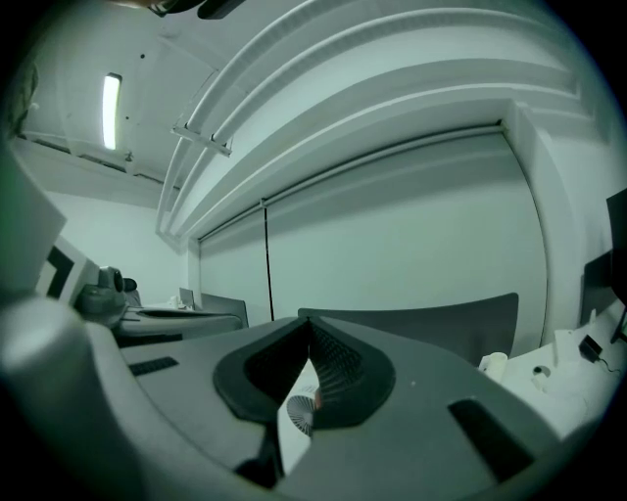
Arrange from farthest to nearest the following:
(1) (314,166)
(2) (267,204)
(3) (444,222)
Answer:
(2) (267,204) → (1) (314,166) → (3) (444,222)

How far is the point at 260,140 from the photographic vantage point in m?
0.864

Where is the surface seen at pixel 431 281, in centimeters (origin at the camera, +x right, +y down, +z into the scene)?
(54.6, 16.4, 55.9)

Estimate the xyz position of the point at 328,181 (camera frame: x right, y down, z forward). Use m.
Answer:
(0.107, -0.417, 0.911)

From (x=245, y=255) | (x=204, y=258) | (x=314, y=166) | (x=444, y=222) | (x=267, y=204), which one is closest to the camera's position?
(x=444, y=222)

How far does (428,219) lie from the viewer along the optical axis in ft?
1.928

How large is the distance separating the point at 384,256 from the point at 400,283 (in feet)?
0.493

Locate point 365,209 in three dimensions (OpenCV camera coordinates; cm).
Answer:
(29.2, -19.5, 76.5)

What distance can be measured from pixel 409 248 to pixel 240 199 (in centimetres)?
127.4

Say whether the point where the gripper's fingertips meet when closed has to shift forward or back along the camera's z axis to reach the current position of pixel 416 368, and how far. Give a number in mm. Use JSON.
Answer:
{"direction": "back", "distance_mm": 61}

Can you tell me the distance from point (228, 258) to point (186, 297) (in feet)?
2.859

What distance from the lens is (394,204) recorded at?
2.240 feet

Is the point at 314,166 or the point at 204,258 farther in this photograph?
the point at 204,258

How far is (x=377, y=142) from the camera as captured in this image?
0.678 m

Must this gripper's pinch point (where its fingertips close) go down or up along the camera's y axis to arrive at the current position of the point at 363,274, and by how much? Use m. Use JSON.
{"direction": "down", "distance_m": 0.099}

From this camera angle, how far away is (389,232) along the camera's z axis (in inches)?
27.13

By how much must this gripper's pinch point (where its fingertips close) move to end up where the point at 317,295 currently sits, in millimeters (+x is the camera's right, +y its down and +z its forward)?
(43, 252, 777)

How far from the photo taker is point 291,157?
824 mm

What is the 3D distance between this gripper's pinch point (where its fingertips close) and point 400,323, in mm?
449

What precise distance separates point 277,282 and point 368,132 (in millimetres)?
1116

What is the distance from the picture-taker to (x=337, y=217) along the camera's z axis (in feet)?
2.805

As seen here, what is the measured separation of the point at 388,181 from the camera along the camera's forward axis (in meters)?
0.704

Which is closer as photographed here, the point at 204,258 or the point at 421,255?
the point at 421,255

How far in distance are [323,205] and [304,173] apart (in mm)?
270

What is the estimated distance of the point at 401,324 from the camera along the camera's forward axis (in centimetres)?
39.2

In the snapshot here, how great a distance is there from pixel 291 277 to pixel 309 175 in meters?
0.719

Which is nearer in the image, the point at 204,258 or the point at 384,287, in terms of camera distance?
the point at 384,287
